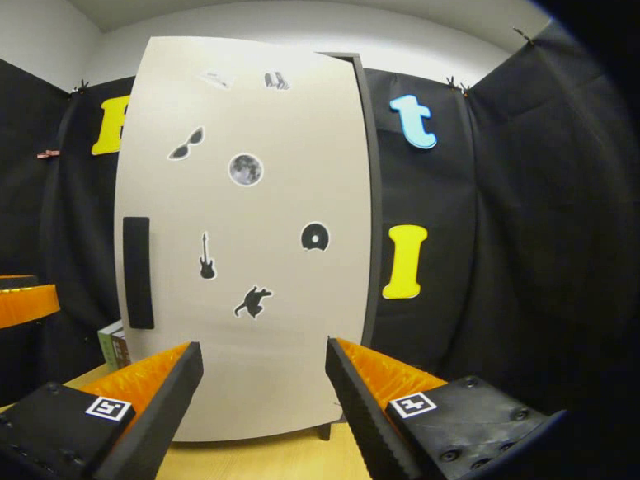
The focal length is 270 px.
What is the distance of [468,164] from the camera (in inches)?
39.27

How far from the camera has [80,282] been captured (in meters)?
0.741

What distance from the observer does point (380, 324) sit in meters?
0.998

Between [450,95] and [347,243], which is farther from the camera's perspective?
[450,95]

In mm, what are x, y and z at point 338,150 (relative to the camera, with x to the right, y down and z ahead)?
(33, -154, 385)

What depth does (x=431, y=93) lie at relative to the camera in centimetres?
98.0

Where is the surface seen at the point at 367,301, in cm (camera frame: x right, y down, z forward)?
(7.8, 11.0, 40.7)

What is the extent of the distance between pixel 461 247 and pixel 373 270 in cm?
81.2

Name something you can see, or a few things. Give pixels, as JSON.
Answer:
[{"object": "door", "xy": [246, 253]}]

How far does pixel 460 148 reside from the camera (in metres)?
0.990

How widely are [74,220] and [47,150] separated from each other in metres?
0.426

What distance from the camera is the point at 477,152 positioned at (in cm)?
97.6

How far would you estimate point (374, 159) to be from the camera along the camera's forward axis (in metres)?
0.401

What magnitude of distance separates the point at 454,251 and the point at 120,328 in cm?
122.6

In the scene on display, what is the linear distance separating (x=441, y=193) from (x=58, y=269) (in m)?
1.663

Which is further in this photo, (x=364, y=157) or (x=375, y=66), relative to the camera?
(x=375, y=66)

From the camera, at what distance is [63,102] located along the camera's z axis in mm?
640

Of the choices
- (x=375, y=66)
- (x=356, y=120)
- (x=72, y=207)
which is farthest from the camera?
(x=375, y=66)
